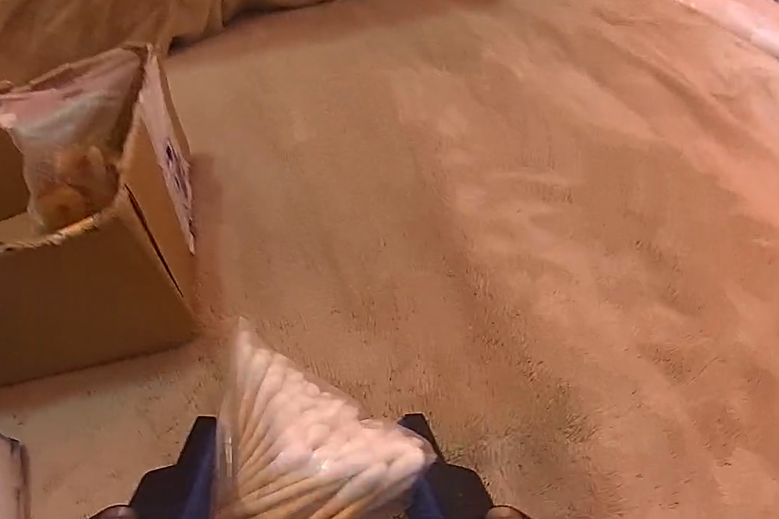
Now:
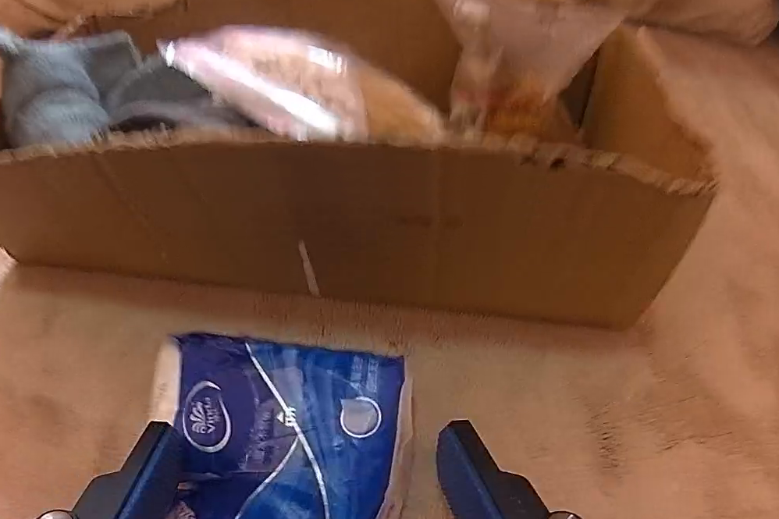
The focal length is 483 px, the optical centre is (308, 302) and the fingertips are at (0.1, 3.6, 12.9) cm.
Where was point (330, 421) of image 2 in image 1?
out of view
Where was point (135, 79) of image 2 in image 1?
out of view
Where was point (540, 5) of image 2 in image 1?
[64, 86]
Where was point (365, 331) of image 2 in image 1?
out of view
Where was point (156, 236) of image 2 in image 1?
out of view
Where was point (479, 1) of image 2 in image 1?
[9, 111]
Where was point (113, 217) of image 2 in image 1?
out of view
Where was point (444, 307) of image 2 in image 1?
[50, 373]
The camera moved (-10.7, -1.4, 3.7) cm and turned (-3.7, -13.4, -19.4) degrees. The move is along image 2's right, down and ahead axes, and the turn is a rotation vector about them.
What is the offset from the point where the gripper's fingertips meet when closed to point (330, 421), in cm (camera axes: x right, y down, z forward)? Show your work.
In image 1: out of view, so can't triangulate
Depth ≈ 11.5 cm
Right of the camera = (x - centre x) × depth / focal length = (330 - 308) × 11.5 / 483 = 0.5 cm
Down from the camera = (y - centre y) × depth / focal length = (421 - 302) × 11.5 / 483 = 2.8 cm
From the fingertips = (right, down, depth) - fingertips = (0.5, 2.8, 11.5) - (0.1, 3.6, 12.9) = (0.4, -0.8, -1.4) cm
Between the fingers? maybe
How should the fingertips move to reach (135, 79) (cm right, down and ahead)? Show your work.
In image 1: out of view, so can't triangulate
Depth ≈ 17.1 cm
Right of the camera ≈ -7.0 cm
Down from the camera ≈ -9.0 cm
From the fingertips = (right, down, depth) - fingertips = (-7.0, -9.0, 17.1) - (0.1, 3.6, 12.9) = (-7.1, -12.6, 4.2) cm
Between the fingers? no
